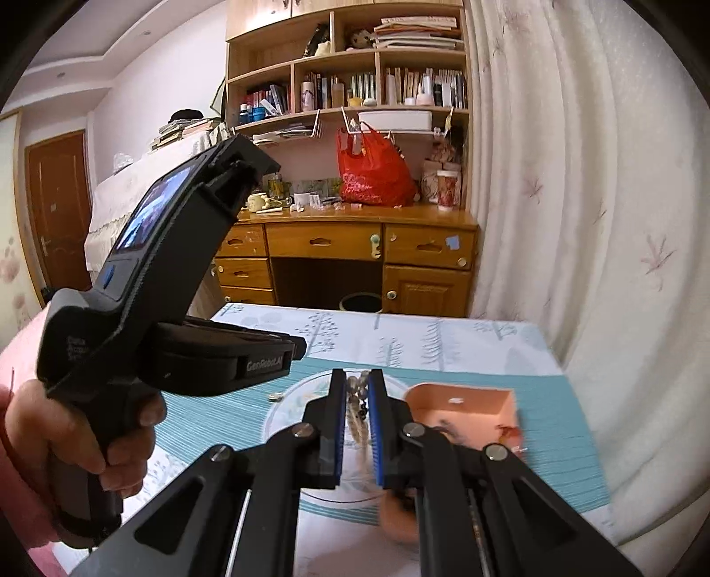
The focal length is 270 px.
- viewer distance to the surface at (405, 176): 105 centimeters
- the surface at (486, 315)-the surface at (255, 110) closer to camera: the surface at (486, 315)
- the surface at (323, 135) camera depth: 127 centimeters
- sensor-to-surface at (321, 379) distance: 38 centimeters
